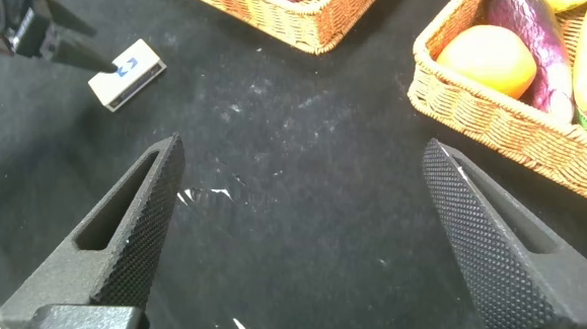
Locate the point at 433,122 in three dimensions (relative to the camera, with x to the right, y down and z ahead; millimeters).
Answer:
(136, -41, 327)

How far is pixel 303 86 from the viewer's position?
1.252ft

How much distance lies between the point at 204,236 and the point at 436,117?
0.26 metres

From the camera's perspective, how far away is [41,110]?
0.47 meters

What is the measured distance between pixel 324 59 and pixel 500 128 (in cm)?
19.9

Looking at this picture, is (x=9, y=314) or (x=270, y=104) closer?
(x=9, y=314)

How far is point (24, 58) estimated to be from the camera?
0.54 metres

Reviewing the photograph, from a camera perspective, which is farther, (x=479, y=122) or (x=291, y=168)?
(x=291, y=168)

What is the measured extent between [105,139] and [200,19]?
217 millimetres

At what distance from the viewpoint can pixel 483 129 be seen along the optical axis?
29.3 centimetres

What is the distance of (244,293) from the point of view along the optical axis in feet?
0.98

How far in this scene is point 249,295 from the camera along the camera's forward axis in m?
0.30

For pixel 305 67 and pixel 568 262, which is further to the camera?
pixel 305 67

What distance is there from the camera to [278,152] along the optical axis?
1.157 ft

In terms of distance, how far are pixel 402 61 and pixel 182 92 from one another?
27.1 centimetres

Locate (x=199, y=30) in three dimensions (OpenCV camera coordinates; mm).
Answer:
(-136, -192, 466)

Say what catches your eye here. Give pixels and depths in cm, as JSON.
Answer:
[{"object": "box", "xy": [128, 74], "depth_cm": 43.8}]

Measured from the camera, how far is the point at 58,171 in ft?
1.36
